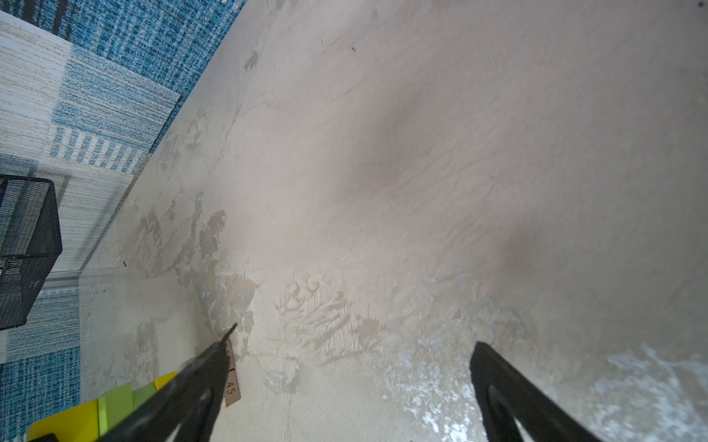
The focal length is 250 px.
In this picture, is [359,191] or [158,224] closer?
[359,191]

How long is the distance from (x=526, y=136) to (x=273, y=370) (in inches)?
9.30

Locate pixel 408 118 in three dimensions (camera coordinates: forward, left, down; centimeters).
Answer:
(15.9, -3.7, -6.0)

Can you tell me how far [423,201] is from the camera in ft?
0.491

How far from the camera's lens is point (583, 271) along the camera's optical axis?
0.109 meters

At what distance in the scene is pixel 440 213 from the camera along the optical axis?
0.144 m

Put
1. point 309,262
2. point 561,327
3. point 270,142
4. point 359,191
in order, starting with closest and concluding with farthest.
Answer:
point 561,327
point 359,191
point 309,262
point 270,142

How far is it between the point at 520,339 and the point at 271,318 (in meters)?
0.181

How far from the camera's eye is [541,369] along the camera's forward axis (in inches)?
4.50

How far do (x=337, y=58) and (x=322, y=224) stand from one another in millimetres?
122

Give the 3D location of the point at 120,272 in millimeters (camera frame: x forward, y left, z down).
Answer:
(442, 407, 91)

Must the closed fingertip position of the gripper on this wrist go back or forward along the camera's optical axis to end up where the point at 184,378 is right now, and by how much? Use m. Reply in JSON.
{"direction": "back", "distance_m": 0.020}

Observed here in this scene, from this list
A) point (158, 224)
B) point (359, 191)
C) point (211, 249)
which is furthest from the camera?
point (158, 224)

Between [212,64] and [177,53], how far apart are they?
6.9 centimetres

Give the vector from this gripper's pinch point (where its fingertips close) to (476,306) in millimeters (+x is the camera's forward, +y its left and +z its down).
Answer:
(36, -67, -7)

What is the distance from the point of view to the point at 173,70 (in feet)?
1.124

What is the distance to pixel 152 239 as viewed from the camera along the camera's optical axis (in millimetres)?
372

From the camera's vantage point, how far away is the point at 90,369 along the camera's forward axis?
508 millimetres

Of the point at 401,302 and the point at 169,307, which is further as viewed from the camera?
the point at 169,307

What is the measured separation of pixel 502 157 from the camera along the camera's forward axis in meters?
0.129

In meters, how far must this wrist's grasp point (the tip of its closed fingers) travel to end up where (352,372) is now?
0.088

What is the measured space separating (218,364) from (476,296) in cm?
12.1

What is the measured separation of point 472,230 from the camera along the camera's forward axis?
0.134 m

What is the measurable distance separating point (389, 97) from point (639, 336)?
163mm

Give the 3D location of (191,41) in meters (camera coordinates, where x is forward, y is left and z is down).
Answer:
(0.323, 0.206, -0.214)

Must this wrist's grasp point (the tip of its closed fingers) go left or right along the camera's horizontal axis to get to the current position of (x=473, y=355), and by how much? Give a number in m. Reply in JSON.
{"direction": "right", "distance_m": 0.048}

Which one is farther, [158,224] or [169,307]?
[158,224]
